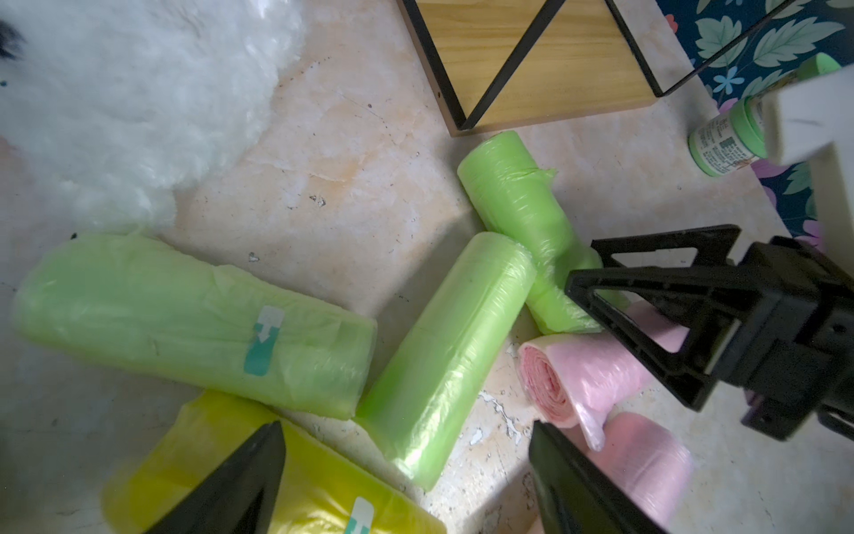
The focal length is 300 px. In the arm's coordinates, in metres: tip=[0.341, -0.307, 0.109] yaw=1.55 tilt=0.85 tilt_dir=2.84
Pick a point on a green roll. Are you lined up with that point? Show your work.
Green roll: at (517, 204)
Going straight down, the gripper lands at: (377, 418)
Error right in the image ≈ 0.087 m
Error up in the image ≈ 0.120 m
Image right, in the arm's axes = (cos(yaw), sin(yaw)) = (cos(1.55), sin(1.55)) = (0.021, 1.000)
Image up, in the arm's axes = (-sin(yaw), cos(yaw)) = (-1.000, 0.021)
Move = error right * image right + error up * image up = 0.087 * (0.021, 1.000) + 0.120 * (-1.000, 0.021) = (-0.118, 0.090) m
Target = tip + move = (0.341, -0.307) + (-0.118, 0.090) = (0.223, -0.217) m
Length of the move = sqrt((-0.118)^2 + 0.090^2) = 0.148 m
Lined up (within 0.02 m)? 0.148 >= 0.02, so no
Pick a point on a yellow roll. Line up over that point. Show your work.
Yellow roll: at (324, 490)
Going straight down, the gripper lands at: (377, 418)
Error right in the image ≈ -0.022 m
Error up in the image ≈ -0.024 m
Image right, in the arm's axes = (cos(yaw), sin(yaw)) = (cos(1.55), sin(1.55)) = (0.021, 1.000)
Image up, in the arm's axes = (-sin(yaw), cos(yaw)) = (-1.000, 0.021)
Move = error right * image right + error up * image up = -0.022 * (0.021, 1.000) + (-0.024) * (-1.000, 0.021) = (0.024, -0.023) m
Target = tip + move = (0.341, -0.307) + (0.024, -0.023) = (0.365, -0.330) m
Length of the move = sqrt(0.024^2 + (-0.023)^2) = 0.033 m
Lined up before the move (within 0.02 m)? 0.033 >= 0.02, so no
